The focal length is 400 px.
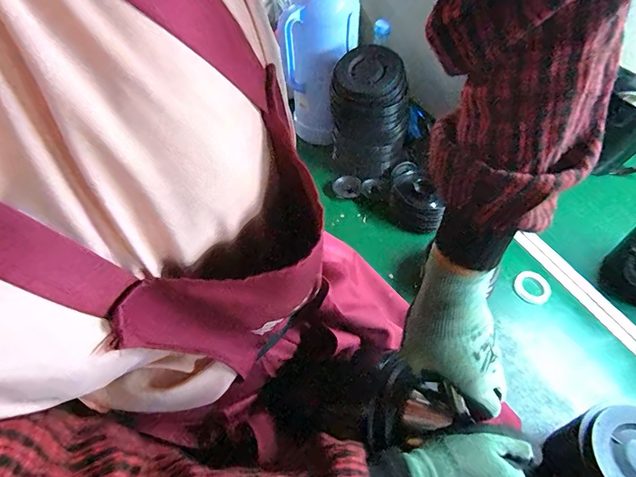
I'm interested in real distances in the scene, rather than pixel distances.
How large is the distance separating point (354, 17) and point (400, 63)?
0.423 ft

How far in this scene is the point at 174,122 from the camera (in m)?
0.17

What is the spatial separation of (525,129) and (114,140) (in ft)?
0.68

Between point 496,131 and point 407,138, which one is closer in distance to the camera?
point 496,131

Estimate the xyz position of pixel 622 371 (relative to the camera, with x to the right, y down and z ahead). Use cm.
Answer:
(45.2, 19.7, 55.4)

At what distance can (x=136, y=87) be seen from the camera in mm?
161

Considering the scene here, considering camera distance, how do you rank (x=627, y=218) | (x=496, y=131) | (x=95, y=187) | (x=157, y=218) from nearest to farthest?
1. (x=95, y=187)
2. (x=157, y=218)
3. (x=496, y=131)
4. (x=627, y=218)

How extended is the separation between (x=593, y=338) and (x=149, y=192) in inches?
26.48

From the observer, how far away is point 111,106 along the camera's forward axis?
0.530 ft

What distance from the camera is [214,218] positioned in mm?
208

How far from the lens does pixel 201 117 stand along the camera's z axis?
17.8 centimetres

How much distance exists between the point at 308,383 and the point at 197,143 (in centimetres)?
32.3

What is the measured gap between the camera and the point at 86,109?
158mm

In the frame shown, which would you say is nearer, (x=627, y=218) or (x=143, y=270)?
(x=143, y=270)

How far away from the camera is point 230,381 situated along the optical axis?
14.03 inches

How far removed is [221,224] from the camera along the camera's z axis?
213 millimetres

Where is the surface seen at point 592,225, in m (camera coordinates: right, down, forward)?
(0.551, -0.026, 0.755)

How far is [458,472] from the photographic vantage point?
30.5 cm

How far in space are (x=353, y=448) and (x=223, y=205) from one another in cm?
20.8

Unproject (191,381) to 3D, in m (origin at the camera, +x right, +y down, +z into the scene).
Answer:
(-0.102, 0.117, 0.337)

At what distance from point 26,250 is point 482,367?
29.8cm

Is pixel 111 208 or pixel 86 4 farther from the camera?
pixel 111 208

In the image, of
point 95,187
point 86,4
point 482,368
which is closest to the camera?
point 86,4
